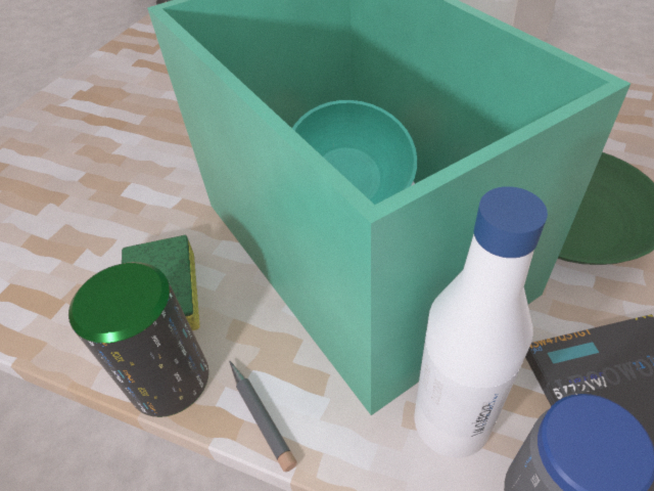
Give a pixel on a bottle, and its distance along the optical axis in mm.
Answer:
(479, 327), 267 mm

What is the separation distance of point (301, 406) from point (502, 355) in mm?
197

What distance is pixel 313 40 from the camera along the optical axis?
1.678 ft

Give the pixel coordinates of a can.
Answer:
(140, 338)

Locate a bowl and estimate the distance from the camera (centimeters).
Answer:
[362, 145], 48.2 centimeters

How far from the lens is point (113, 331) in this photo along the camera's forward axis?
1.084 feet

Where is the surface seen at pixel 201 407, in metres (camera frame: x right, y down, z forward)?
(-0.102, 0.132, 0.422)

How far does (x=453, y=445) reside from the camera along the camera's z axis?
1.195 ft

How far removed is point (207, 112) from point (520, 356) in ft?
0.947

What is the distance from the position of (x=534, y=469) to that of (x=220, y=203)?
0.373 m

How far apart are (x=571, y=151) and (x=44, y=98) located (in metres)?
0.724

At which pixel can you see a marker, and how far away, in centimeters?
(264,420), 39.9 centimeters

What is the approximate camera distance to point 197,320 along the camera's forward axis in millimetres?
468

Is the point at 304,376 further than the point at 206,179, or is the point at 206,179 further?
the point at 206,179

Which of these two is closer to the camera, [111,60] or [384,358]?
[384,358]

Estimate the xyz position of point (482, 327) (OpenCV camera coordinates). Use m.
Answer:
(0.082, 0.043, 0.266)

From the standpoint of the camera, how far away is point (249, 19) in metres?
0.462

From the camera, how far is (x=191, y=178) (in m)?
0.616

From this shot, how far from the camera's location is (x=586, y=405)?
0.961 feet

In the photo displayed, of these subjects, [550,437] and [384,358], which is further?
[384,358]

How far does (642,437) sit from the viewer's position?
0.914 feet
